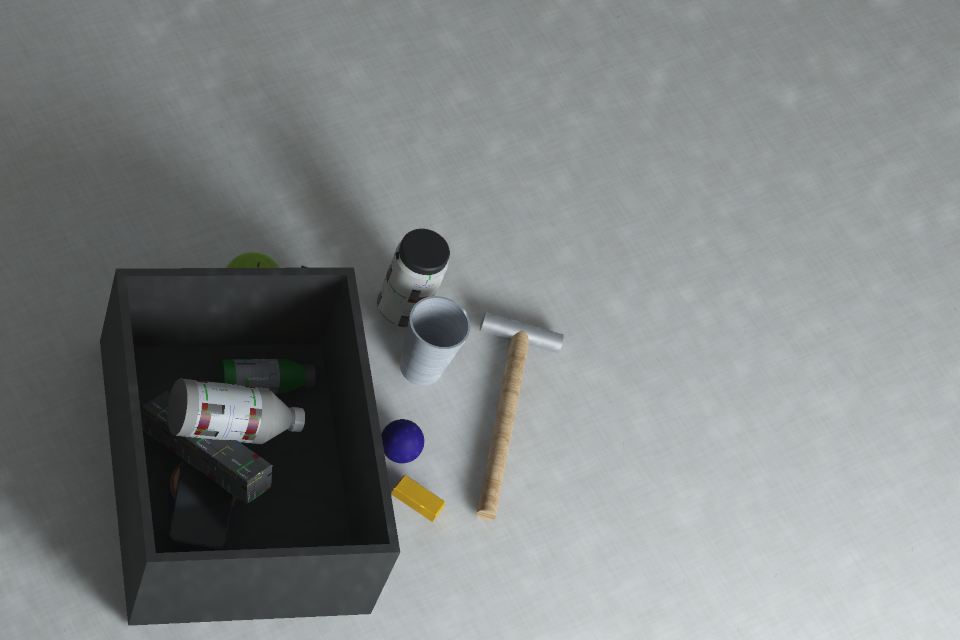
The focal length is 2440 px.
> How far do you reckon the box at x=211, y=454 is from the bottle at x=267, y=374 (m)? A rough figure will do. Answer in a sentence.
It comes to 0.2 meters.
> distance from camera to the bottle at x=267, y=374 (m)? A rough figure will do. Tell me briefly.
3.1 meters.
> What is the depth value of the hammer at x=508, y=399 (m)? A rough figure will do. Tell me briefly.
3.2 meters from the camera.
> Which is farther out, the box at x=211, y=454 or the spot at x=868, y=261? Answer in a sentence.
The spot at x=868, y=261, it's more distant.
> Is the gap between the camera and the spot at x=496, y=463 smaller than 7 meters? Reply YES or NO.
YES
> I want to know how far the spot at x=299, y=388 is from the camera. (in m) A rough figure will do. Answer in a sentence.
The spot at x=299, y=388 sits about 3.2 meters away.
